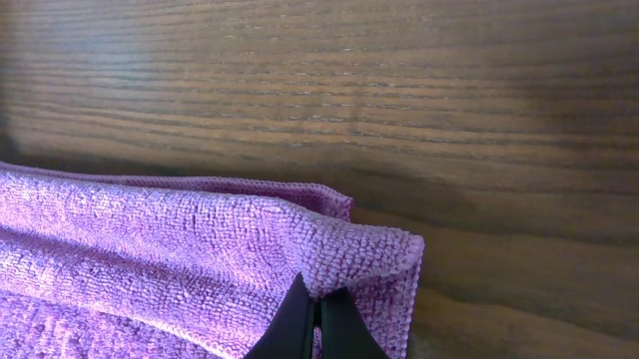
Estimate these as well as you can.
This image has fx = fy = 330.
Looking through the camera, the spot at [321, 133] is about 0.151 metres away.
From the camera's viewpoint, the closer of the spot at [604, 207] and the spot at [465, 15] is the spot at [604, 207].
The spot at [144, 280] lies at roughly 0.137 metres from the camera.
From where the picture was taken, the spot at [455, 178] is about 0.131 metres away.
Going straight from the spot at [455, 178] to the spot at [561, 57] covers 0.068 metres.
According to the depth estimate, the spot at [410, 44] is 0.153 metres from the camera.
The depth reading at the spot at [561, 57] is 0.134 metres.
